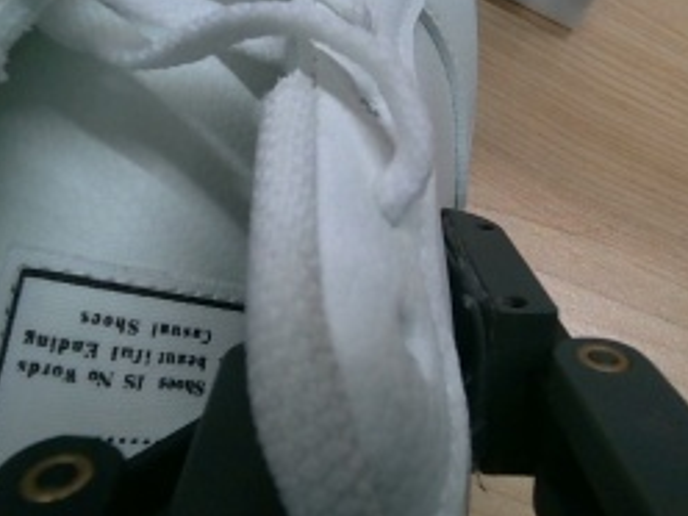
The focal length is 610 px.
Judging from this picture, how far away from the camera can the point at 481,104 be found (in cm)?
17.5

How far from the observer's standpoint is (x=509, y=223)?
0.544 feet

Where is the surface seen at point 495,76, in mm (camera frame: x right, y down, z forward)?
(45, -54, 178)

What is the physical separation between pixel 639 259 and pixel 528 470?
0.350ft

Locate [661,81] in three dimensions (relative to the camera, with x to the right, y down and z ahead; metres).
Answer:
(0.098, -0.055, 0.182)

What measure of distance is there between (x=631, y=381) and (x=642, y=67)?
0.149m

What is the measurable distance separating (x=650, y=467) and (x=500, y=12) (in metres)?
0.161

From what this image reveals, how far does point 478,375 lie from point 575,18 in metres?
0.145

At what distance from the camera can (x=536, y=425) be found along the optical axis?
79mm

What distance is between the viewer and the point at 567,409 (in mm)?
68

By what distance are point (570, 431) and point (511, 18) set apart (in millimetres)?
152

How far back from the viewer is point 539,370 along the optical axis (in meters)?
0.077

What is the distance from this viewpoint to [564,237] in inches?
6.54

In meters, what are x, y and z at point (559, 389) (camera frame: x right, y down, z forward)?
(0.025, 0.015, 0.071)

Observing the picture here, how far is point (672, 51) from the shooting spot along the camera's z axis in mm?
186

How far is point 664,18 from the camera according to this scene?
0.189 metres

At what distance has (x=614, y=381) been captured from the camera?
0.225ft
